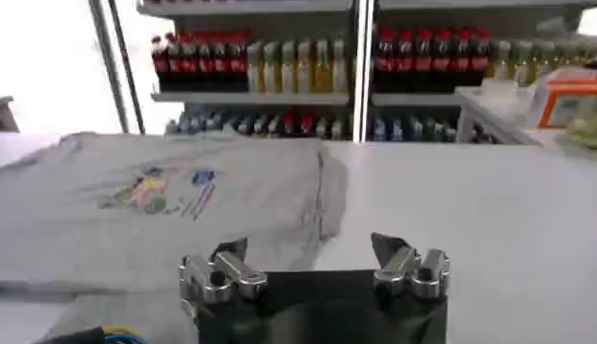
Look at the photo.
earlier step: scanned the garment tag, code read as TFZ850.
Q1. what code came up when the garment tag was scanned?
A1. it was TFZ850

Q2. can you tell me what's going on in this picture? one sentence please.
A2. a two-fingered gripper is over a white table with a grey shirt laid out on it, and there are shelves of bottled drinks in the background.

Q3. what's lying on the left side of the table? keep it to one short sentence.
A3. it's a grey shirt with a colorful design on it.

Q4. What is the true 3D distance from the spot at (254, 170) to the shirt seen at (167, 202)?
A4. 144 millimeters

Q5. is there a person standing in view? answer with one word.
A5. no

